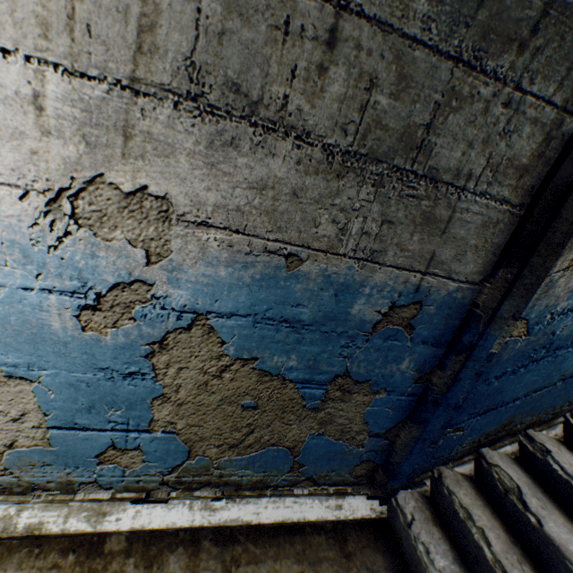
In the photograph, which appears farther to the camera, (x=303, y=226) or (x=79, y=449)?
(x=79, y=449)

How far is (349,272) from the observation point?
1140 millimetres

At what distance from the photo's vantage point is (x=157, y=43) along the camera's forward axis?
752 mm

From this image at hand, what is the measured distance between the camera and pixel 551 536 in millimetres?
1427

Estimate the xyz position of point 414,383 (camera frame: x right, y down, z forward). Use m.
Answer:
(0.66, 0.50, 1.48)

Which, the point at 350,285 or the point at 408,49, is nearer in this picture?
the point at 408,49

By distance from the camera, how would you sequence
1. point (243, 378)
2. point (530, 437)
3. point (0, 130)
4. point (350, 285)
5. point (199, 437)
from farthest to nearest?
point (530, 437) > point (199, 437) > point (243, 378) > point (350, 285) > point (0, 130)

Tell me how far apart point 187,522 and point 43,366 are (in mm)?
1102

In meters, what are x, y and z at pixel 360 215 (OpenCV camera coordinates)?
(0.27, -0.26, 1.05)

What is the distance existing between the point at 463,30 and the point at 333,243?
0.72m

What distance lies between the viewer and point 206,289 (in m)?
1.07

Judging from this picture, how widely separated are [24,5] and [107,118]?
0.86 feet

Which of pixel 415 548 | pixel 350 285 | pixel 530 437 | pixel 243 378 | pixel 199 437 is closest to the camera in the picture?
pixel 350 285

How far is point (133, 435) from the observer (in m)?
1.30

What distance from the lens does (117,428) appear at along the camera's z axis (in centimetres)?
127

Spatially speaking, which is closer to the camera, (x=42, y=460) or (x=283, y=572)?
(x=42, y=460)

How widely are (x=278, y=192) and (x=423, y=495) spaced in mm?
2064

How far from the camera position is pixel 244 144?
89cm

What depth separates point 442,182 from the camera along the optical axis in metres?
1.05

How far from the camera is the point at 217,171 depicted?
35.7 inches

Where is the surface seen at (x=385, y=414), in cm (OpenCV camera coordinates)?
(53, 69, 154)

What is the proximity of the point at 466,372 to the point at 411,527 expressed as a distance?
3.26 ft

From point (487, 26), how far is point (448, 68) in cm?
13
